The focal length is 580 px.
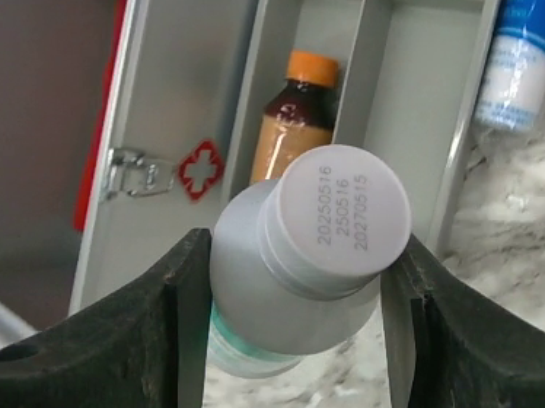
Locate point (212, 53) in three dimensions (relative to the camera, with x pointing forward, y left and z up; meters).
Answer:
(0.329, 0.034, 0.087)

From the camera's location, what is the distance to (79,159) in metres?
0.47

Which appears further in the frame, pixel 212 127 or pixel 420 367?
pixel 212 127

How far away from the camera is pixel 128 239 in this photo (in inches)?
12.84

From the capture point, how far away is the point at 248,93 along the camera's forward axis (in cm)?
34.8

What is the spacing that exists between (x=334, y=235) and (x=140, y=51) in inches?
8.32

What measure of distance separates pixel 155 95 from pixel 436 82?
153 mm

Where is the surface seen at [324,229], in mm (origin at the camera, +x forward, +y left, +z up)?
(113, -10, -5)

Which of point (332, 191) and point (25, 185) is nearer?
point (332, 191)

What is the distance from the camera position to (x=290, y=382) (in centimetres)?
38.1

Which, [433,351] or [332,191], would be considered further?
[332,191]

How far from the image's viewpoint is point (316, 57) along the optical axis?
0.32 m

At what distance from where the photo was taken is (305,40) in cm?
36.0

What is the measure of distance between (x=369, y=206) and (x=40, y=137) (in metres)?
0.37

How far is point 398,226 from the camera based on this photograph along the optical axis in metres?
0.12

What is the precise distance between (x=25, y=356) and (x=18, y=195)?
39.2 cm

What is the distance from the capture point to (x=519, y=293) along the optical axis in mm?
289

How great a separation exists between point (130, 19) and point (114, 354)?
0.779 feet

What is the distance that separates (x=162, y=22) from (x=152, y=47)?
1.4 cm

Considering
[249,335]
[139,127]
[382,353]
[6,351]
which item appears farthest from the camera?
[382,353]

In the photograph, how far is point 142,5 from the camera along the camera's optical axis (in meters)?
0.28

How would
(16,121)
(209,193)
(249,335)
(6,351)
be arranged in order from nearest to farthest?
1. (6,351)
2. (249,335)
3. (209,193)
4. (16,121)

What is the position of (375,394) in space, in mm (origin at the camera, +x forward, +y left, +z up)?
(343, -61, -113)
